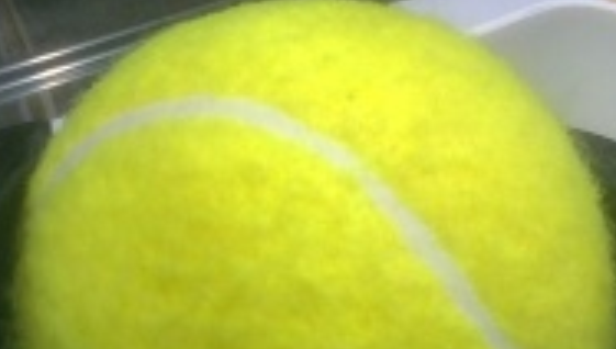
the spot at (18, 8) depth estimate ... 1.215 metres.
closer: the spot at (584, 24) or the spot at (47, 44) ... The spot at (584, 24).
deeper object, the spot at (607, 34) vs the spot at (28, 110) ... The spot at (28, 110).
the spot at (11, 97) observed depth ... 1.095 metres.
the spot at (541, 90) camera distance ... 0.215 metres.
the spot at (28, 110) ↔ the spot at (18, 8) distance ... 0.250 metres.
